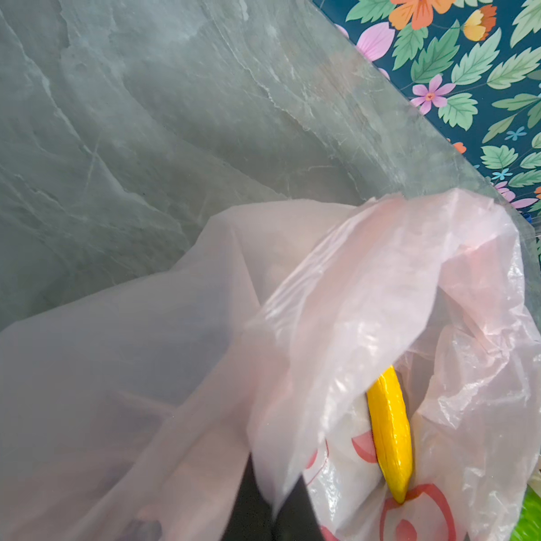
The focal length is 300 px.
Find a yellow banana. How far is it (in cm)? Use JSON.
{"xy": [387, 406], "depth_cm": 24.5}
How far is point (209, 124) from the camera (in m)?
0.225
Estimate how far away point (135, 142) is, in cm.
19.0
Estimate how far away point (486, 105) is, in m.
0.455
